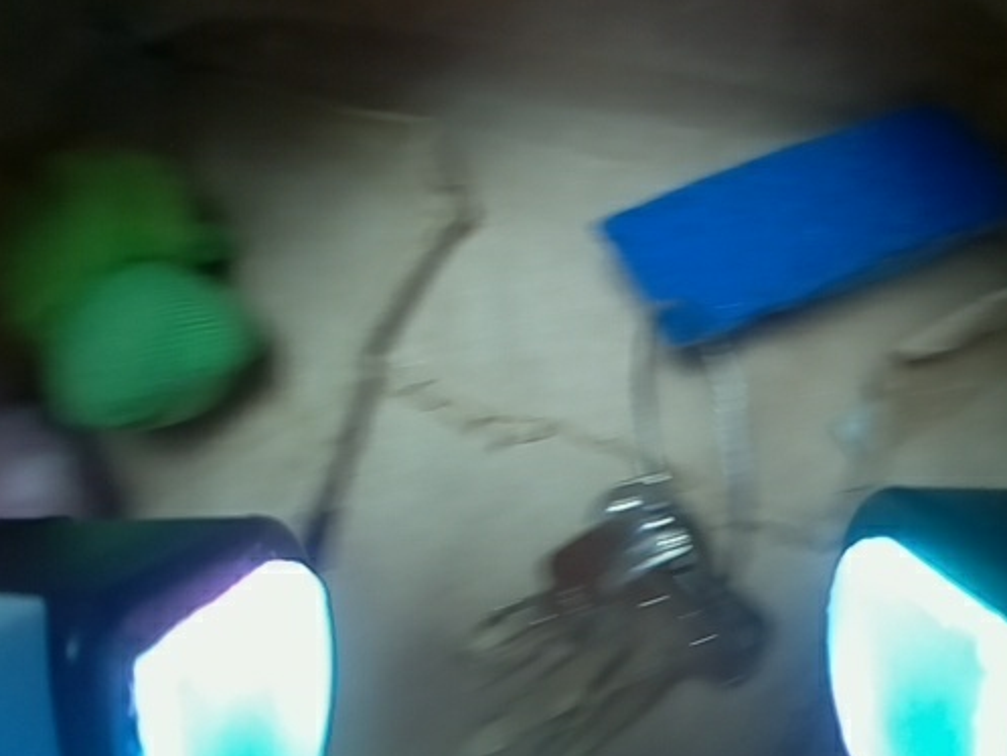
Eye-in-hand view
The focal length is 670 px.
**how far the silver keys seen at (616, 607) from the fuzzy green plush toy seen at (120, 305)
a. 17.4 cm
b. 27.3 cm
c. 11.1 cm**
c

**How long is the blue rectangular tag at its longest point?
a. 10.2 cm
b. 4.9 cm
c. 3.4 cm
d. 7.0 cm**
d

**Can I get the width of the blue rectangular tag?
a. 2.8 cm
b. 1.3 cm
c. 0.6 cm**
a

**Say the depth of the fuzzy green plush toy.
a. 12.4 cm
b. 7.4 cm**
a

